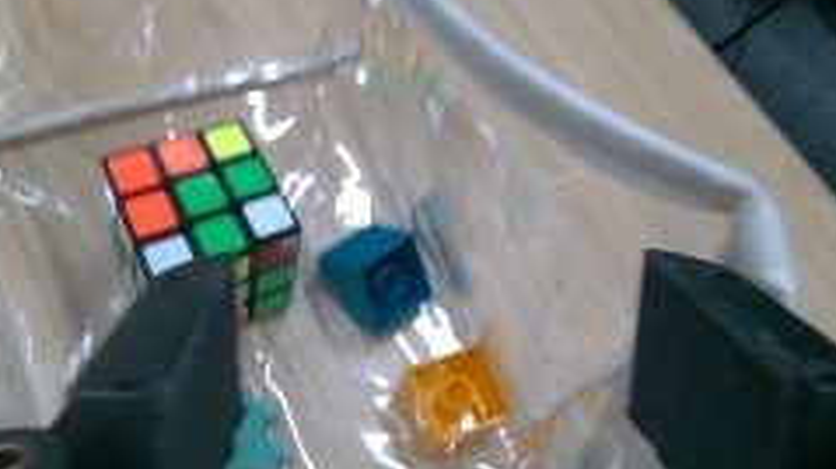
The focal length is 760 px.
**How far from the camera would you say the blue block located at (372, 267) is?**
307 millimetres

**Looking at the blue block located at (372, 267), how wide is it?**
34 millimetres

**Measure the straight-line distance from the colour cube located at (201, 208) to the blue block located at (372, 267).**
77 millimetres

